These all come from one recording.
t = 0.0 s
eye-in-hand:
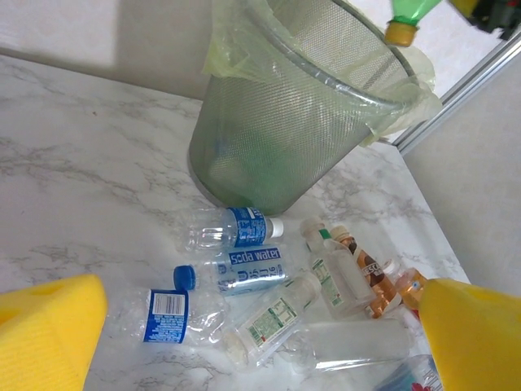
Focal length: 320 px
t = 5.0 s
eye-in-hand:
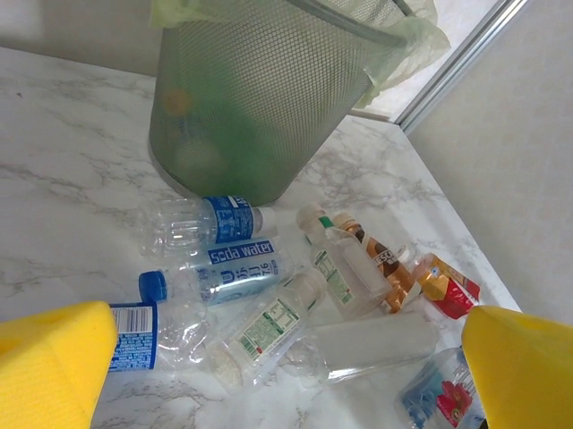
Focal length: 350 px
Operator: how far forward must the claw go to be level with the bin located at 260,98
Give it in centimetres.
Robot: about 26.3 centimeters
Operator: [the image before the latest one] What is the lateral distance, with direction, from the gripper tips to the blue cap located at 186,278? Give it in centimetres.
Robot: 9.3 centimeters to the left
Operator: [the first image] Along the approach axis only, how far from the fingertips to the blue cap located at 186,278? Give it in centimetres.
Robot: about 21.4 centimeters
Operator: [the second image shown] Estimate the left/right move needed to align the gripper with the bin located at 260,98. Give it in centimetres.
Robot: 2.9 centimeters to the left
